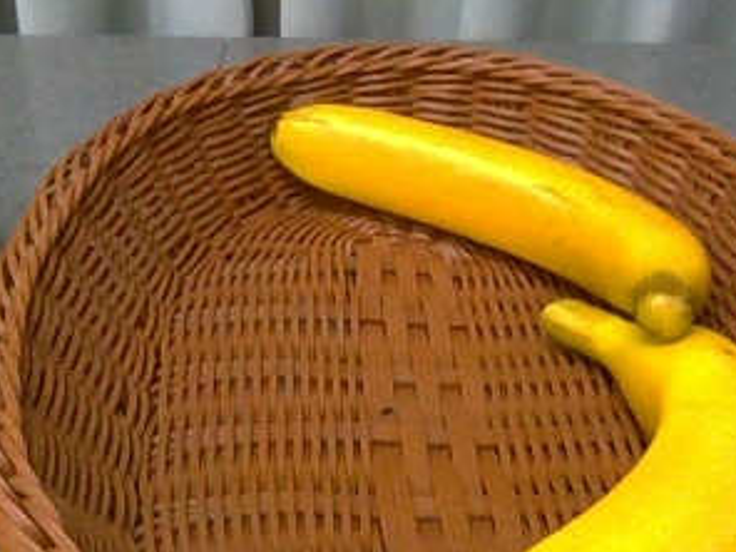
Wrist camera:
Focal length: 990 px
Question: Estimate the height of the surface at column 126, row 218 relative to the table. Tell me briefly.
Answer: Its height is 4.3 centimeters.

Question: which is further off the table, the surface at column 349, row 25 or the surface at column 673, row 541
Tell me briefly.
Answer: It's the surface at column 673, row 541.

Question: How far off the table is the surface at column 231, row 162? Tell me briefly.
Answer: It's 3.8 centimeters up.

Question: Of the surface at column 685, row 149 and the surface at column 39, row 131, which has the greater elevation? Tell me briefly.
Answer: It's the surface at column 685, row 149.

